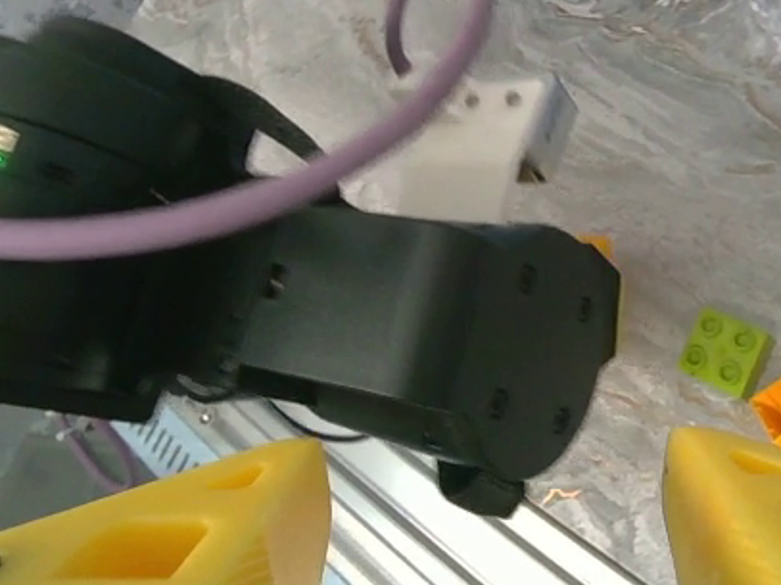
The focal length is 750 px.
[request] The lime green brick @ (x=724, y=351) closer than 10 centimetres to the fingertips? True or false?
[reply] false
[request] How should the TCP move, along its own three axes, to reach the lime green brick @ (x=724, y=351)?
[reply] 10.5 centimetres right, 13.7 centimetres down and 19.8 centimetres forward
